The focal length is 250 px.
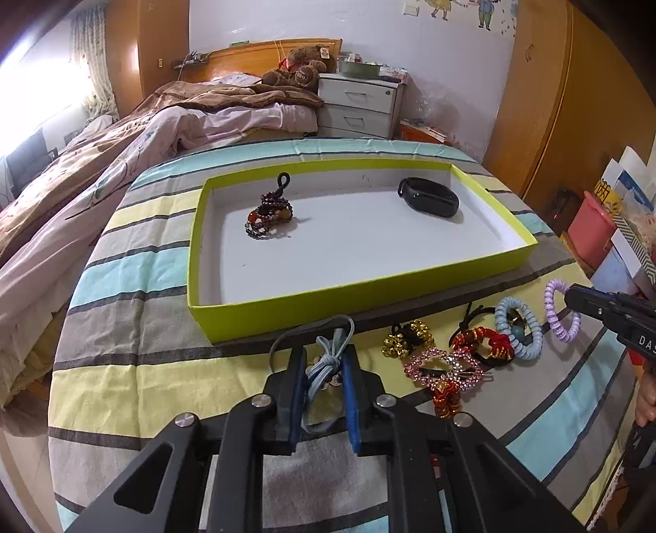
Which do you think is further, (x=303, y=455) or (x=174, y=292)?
(x=174, y=292)

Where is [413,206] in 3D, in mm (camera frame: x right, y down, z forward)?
(87, -79, 228)

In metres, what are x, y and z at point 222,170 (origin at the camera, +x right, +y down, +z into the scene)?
(-0.128, -0.145, 0.271)

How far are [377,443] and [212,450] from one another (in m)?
0.05

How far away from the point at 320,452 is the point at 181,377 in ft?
0.28

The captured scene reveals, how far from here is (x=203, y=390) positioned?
0.11 metres

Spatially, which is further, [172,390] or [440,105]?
[440,105]

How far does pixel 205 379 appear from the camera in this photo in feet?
0.39

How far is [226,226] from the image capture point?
0.654 ft

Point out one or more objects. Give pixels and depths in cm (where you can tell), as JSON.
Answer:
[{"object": "lime-green shallow box", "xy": [311, 303], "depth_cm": 12.6}, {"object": "blue spiral tie", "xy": [518, 328]}, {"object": "white nightstand", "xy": [356, 107], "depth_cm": 99.9}, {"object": "beaded dark-red bracelet", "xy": [268, 215]}, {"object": "purple spiral hair tie", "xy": [556, 308]}, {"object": "pink bin", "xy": [591, 228]}]

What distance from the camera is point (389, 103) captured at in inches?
36.81

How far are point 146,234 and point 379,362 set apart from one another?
223 millimetres

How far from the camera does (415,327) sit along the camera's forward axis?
5.42 inches

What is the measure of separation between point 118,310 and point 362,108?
1.28 metres

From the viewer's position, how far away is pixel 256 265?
0.562 ft

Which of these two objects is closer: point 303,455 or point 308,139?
point 303,455

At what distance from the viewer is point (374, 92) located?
908mm

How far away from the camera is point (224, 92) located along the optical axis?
898mm
